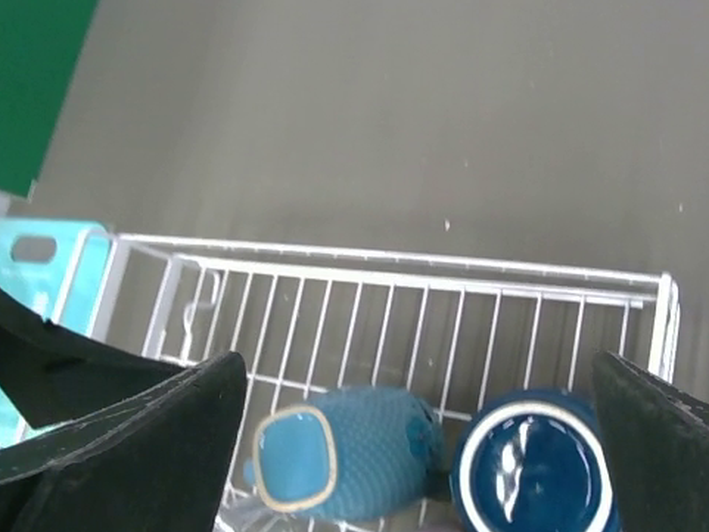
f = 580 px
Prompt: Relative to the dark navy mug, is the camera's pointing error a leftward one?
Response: yes

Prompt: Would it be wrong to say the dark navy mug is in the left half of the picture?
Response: yes

